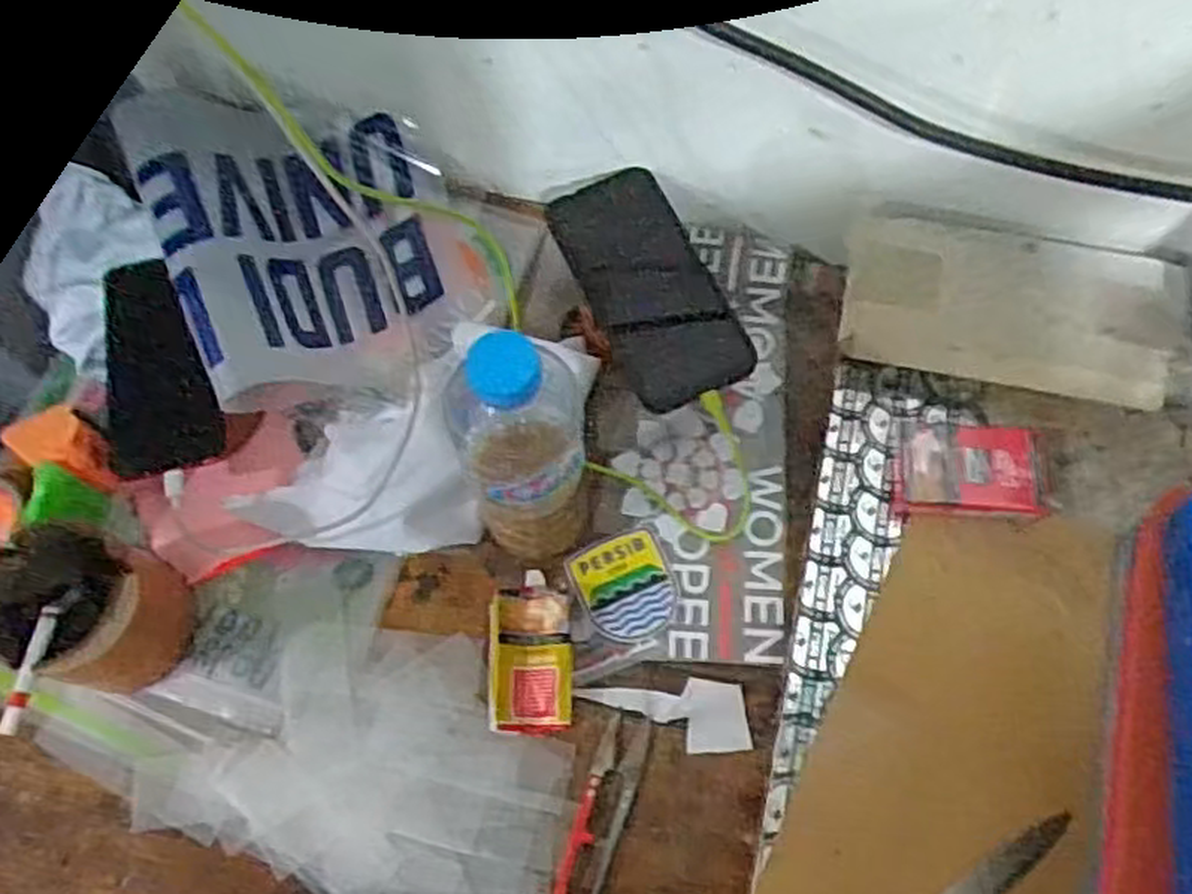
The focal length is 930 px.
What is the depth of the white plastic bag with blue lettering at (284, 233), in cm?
63.5
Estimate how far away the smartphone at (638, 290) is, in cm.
62.7
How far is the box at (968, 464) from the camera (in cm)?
54.6
